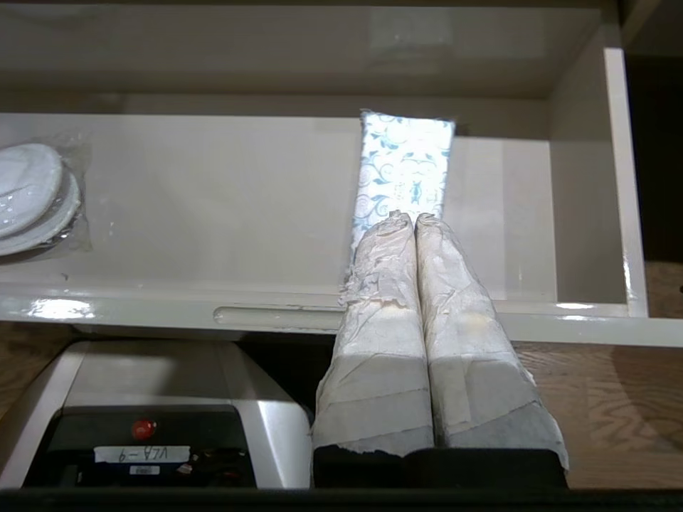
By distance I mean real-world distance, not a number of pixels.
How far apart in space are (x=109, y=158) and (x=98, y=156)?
0.047 feet

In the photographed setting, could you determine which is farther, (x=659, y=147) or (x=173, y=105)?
(x=659, y=147)

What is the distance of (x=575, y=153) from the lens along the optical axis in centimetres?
45.3

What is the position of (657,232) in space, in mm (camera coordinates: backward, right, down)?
(-903, 662, -50)

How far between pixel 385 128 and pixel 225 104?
21.2 centimetres

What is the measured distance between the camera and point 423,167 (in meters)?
0.50

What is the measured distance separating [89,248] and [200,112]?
0.21 meters

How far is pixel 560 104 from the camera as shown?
50.3cm

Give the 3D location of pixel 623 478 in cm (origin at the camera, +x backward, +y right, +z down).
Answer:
(-80.2, 52.5, 41.6)

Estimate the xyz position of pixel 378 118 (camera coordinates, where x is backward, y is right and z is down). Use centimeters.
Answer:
(-52.9, 4.4, -16.1)

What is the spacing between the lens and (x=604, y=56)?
15.45 inches

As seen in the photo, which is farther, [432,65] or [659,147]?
[659,147]

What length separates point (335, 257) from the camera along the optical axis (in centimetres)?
52.8

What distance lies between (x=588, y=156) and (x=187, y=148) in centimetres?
45.9

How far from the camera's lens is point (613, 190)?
14.63 inches

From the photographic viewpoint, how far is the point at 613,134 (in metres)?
0.37

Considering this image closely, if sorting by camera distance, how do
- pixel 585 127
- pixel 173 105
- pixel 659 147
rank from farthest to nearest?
1. pixel 659 147
2. pixel 173 105
3. pixel 585 127

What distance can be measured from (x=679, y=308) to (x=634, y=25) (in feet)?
2.29

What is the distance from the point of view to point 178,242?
1.806ft

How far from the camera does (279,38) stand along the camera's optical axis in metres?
0.47

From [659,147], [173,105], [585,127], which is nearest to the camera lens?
[585,127]

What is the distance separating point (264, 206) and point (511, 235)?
0.964 feet

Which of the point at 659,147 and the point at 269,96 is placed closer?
the point at 269,96
